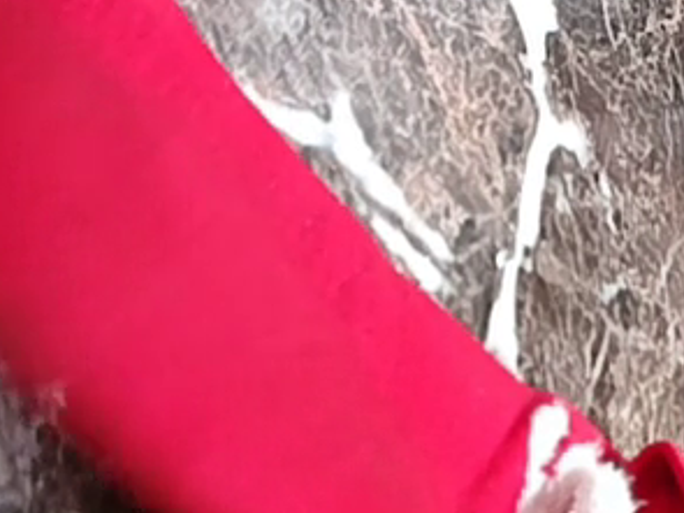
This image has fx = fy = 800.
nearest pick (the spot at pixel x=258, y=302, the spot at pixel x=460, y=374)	The spot at pixel x=258, y=302
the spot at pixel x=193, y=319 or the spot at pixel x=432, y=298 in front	The spot at pixel x=193, y=319
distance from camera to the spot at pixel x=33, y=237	69 millimeters
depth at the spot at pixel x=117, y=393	72 millimeters
